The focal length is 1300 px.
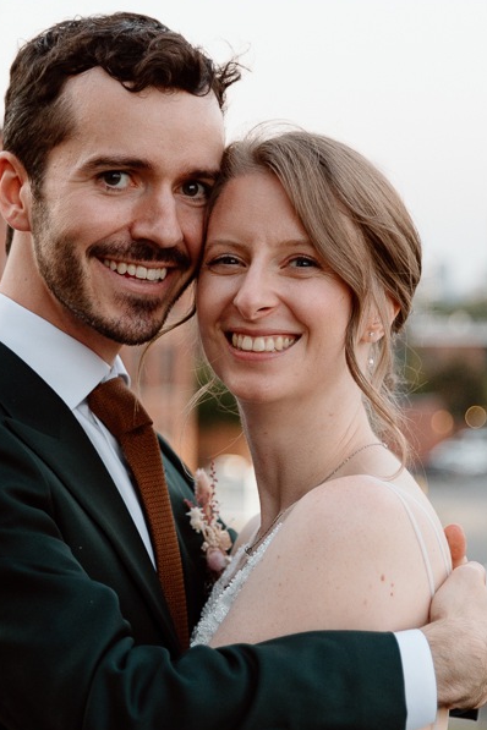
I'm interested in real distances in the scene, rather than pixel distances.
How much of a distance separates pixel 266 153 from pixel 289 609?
633 millimetres

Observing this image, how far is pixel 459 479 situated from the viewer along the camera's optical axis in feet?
175

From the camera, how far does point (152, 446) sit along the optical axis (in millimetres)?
1816

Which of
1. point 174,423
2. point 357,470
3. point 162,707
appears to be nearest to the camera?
point 162,707

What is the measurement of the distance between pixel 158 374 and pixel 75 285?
27.8 m

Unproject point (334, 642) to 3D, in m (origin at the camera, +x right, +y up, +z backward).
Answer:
(0.10, -0.31, -1.43)

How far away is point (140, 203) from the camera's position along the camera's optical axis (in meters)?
1.79

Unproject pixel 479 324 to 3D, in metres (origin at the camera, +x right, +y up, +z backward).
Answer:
(9.36, 1.58, -52.42)

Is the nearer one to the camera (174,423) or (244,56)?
(244,56)

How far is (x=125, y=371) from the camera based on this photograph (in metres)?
1.92

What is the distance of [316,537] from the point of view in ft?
5.13

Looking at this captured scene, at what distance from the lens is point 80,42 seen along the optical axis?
177 cm

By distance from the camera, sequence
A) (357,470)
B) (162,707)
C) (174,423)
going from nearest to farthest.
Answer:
(162,707) < (357,470) < (174,423)

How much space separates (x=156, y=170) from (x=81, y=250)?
0.15 metres

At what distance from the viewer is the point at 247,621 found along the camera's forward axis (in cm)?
154

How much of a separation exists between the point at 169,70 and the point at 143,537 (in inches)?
24.8

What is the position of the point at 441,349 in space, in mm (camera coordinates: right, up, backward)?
(7541, 589, -50220)

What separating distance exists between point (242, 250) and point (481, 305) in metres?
54.4

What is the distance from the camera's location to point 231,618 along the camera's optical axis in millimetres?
1561

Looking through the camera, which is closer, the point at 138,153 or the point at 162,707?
the point at 162,707

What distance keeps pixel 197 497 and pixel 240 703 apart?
796 mm

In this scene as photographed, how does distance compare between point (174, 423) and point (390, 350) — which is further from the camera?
point (174, 423)

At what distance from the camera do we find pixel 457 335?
2001 inches
